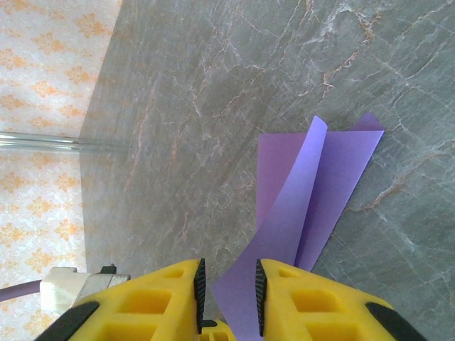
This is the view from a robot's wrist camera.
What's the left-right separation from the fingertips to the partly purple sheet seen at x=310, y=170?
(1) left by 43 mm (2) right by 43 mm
2
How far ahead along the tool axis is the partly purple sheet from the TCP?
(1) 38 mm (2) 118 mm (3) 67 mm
3
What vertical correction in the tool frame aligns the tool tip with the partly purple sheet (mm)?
Up by 5 mm.
